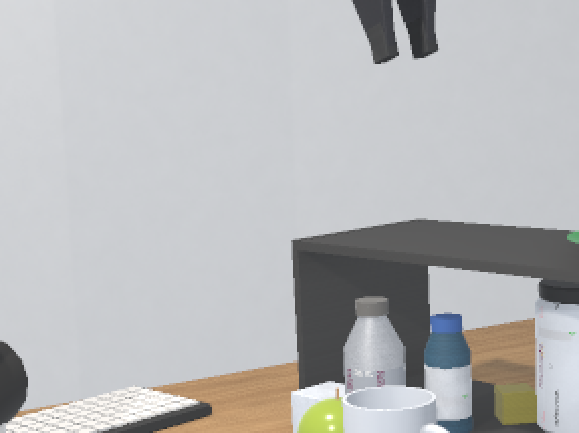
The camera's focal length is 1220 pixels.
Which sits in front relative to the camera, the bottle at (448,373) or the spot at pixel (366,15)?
spot at pixel (366,15)
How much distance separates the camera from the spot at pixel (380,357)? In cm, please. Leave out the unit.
109.2
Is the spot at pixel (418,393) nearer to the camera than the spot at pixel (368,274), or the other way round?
spot at pixel (418,393)
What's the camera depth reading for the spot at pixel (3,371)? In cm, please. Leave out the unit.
84.2
